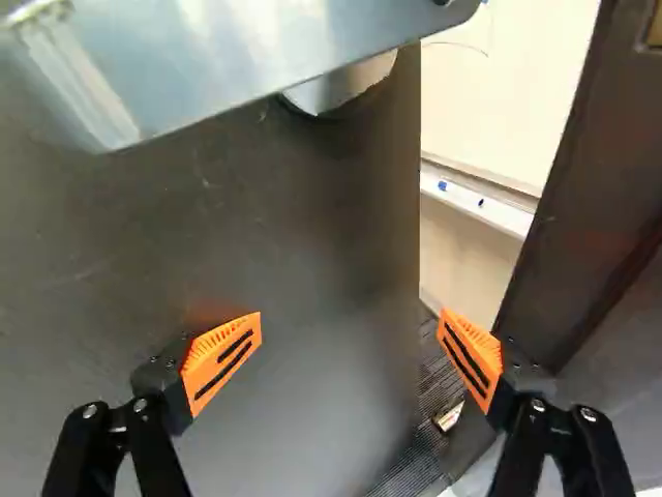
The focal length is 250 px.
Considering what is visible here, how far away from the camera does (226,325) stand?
15.3 cm

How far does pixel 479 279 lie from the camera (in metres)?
0.831

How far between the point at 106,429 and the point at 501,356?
0.180 m

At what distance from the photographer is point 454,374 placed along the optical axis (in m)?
0.905

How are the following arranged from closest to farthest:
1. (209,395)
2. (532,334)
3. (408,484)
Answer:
(209,395), (532,334), (408,484)

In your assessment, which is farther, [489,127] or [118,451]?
[489,127]

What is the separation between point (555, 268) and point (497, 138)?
450 mm

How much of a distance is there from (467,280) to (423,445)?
557mm

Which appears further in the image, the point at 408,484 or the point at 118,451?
the point at 408,484

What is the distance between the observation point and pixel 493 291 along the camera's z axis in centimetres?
80.3

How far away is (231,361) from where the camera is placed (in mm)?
156

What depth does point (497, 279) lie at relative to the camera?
771 mm

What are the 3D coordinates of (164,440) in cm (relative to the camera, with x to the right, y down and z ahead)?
(-6.4, 6.7, 8.8)

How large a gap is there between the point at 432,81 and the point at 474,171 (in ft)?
0.700

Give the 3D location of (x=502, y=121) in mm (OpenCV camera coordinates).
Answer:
(308, -259, 456)

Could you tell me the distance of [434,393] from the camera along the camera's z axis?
2.821 ft

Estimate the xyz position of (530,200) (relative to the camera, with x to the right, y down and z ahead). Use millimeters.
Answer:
(358, -109, 454)

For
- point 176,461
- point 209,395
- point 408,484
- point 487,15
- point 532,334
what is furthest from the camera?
point 408,484

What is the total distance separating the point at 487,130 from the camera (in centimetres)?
48.5

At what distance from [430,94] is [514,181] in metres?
0.267

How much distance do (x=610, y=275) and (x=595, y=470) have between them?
3.48 inches

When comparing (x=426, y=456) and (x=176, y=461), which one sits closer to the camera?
(x=176, y=461)

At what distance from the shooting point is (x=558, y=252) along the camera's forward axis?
140 millimetres
